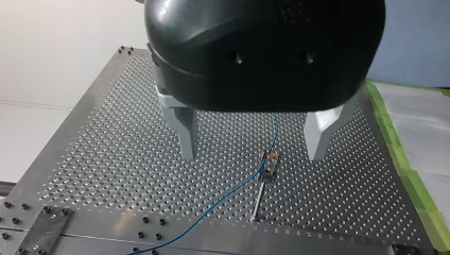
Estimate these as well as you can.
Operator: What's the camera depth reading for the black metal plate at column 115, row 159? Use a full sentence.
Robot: The picture puts the black metal plate at column 115, row 159 at a depth of 68.3 centimetres.
